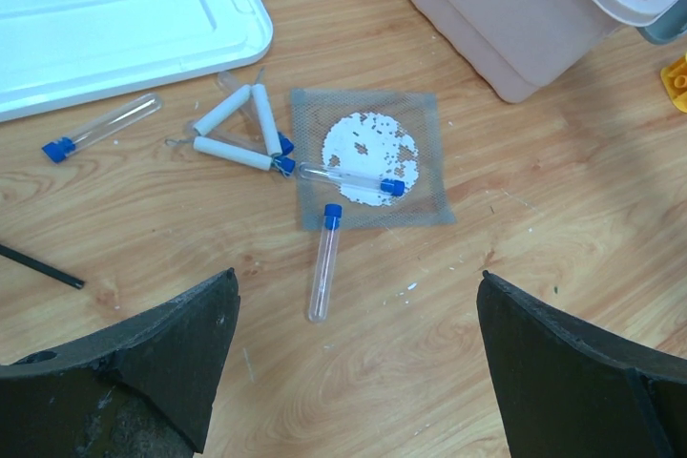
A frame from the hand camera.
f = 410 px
how much to nudge the hand left or right for the tiny blue-capped tube @ (328,247)
Answer: Left 2.3 cm.
State the distance between the gripper fingertips and the blue cap @ (392,186).
Answer: About 18.9 cm.
how far ahead of the gripper tips is the tiny blue-capped tube @ (328,247) along its axis
Answer: About 10.0 cm.
